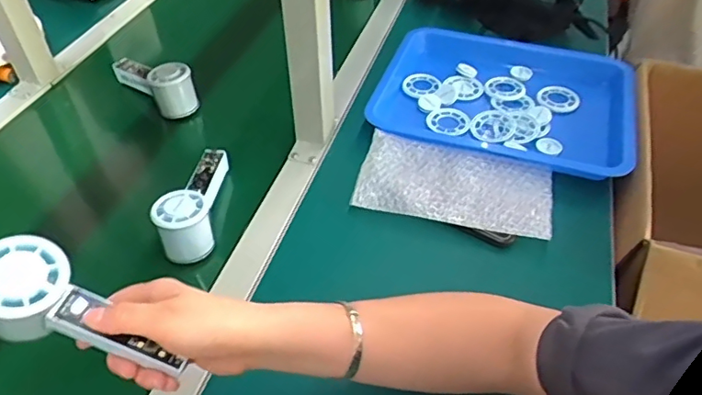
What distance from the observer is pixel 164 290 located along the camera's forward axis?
0.39 meters

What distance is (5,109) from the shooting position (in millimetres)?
767

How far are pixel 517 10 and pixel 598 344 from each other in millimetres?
666

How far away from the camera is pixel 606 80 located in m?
0.81

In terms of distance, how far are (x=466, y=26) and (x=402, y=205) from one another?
1.656 feet

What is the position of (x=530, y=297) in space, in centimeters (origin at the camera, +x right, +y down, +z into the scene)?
(21.2, 11.7, 64.6)

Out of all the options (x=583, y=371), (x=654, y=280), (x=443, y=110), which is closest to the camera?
(x=583, y=371)

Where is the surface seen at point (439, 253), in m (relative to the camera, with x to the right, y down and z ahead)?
(0.105, 0.066, 0.649)

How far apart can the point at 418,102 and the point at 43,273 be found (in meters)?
0.55

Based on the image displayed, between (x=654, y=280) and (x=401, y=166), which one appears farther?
(x=401, y=166)

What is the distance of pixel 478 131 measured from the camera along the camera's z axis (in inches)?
29.33

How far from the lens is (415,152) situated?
0.68 m

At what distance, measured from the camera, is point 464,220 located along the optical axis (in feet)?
1.99

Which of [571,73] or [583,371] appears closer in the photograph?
[583,371]

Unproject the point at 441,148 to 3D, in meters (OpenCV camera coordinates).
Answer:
(0.114, -0.062, 0.690)

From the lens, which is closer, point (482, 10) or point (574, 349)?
point (574, 349)

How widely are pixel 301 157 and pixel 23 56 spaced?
435mm

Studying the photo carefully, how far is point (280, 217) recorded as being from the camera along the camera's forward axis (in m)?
0.72

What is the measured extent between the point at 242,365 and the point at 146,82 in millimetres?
490

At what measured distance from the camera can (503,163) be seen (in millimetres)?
672

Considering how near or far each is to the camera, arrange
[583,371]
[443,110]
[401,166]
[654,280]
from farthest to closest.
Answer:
1. [443,110]
2. [401,166]
3. [654,280]
4. [583,371]

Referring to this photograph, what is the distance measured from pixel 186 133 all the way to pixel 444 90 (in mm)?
384

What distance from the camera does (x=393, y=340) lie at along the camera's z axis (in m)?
0.42
